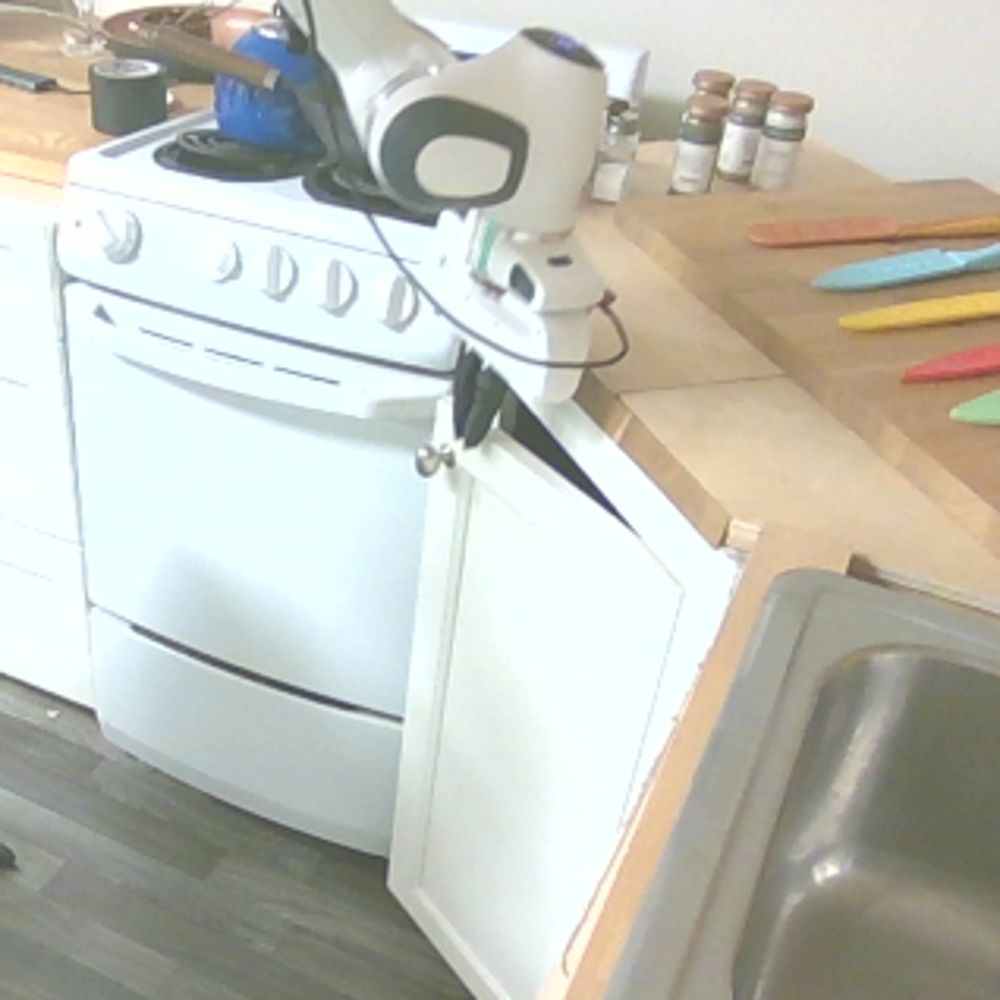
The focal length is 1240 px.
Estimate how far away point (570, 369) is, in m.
0.972
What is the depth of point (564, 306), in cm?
94.1
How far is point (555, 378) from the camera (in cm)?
97.1
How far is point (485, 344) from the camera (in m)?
1.029
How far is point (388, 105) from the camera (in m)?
0.890
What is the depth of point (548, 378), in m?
0.968
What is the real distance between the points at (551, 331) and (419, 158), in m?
0.167
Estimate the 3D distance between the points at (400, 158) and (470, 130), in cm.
5.2
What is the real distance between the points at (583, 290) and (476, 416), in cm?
16.8
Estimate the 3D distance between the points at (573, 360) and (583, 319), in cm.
3.2
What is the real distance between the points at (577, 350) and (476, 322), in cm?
10.6
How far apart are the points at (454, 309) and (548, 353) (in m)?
0.136
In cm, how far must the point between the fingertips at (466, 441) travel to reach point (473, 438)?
1.5
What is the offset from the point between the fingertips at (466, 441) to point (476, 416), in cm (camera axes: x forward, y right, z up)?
-3.8, 0.4, 1.7
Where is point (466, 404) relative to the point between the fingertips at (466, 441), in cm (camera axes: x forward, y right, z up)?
-3.4, -0.4, 2.9
